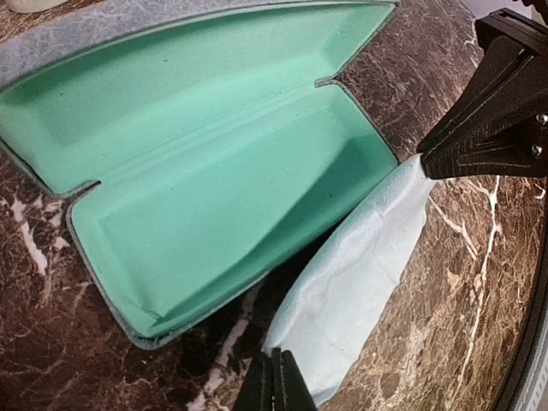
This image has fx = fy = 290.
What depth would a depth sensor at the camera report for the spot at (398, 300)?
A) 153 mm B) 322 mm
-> A
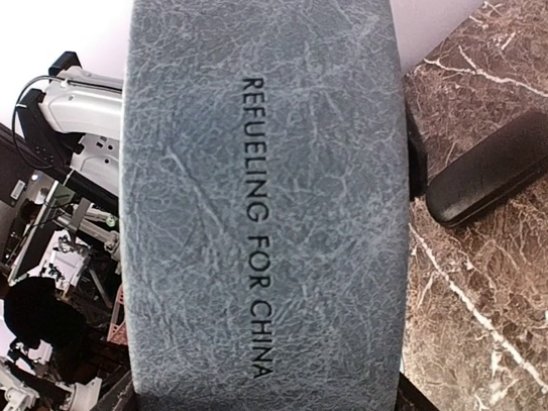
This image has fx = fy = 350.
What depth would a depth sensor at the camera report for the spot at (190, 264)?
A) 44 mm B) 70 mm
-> B
